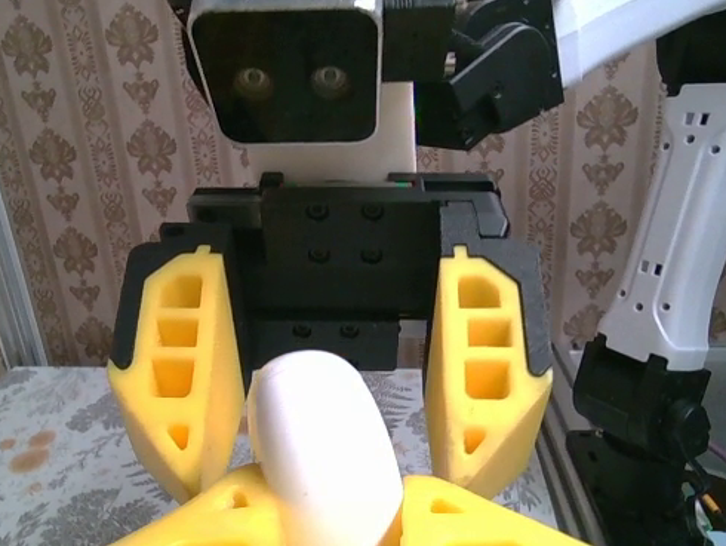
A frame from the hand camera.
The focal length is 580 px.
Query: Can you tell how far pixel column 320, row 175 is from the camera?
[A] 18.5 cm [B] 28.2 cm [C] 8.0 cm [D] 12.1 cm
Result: [A]
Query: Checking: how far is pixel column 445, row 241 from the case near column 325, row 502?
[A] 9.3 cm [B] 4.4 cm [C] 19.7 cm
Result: [A]
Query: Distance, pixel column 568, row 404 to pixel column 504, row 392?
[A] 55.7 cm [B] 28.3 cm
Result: [A]
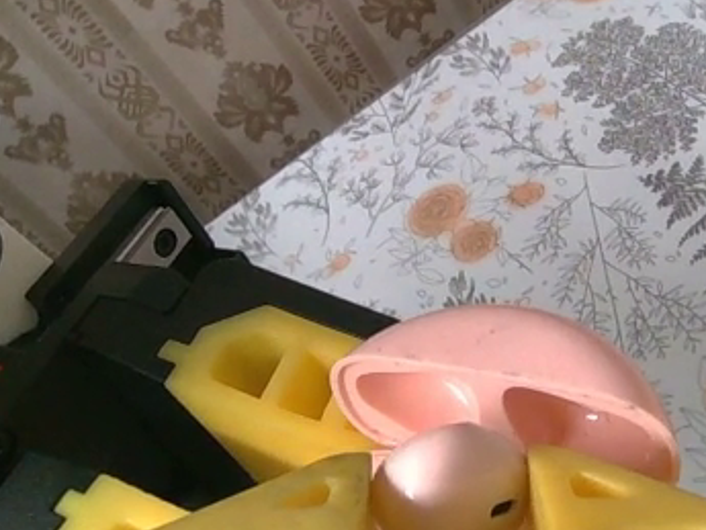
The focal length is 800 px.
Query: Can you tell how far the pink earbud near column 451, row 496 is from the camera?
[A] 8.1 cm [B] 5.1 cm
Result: [A]
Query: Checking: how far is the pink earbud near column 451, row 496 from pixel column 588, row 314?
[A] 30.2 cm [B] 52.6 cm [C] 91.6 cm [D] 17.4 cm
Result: [A]
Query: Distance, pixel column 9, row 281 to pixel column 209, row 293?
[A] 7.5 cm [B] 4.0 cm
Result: [B]
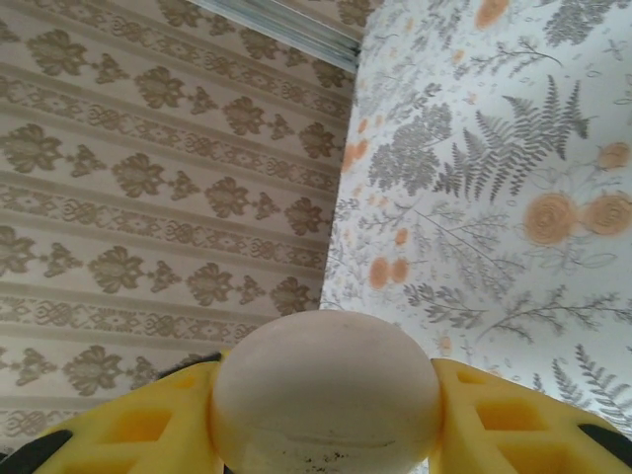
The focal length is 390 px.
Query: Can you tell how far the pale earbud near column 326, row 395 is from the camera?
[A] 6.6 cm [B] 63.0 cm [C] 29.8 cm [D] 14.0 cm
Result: [A]
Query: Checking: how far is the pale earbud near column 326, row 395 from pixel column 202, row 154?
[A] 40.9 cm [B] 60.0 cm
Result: [B]
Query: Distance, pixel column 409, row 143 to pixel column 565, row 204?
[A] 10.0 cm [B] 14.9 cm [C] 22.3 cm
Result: [C]
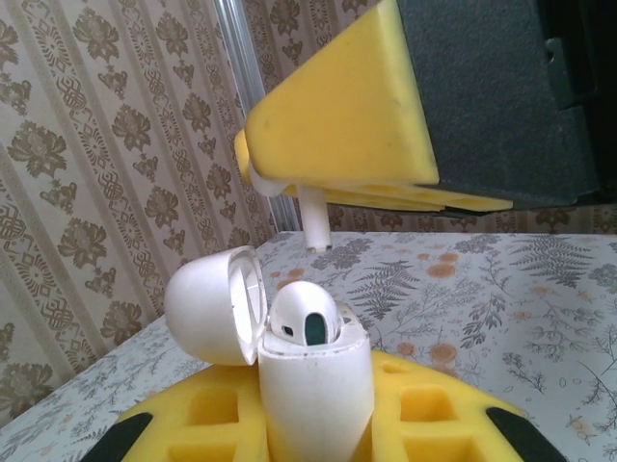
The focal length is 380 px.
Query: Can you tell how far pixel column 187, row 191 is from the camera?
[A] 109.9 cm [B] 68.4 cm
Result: [B]
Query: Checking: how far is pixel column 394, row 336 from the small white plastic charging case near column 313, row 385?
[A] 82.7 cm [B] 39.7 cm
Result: [B]
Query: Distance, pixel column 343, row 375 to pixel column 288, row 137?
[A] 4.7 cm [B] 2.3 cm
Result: [A]
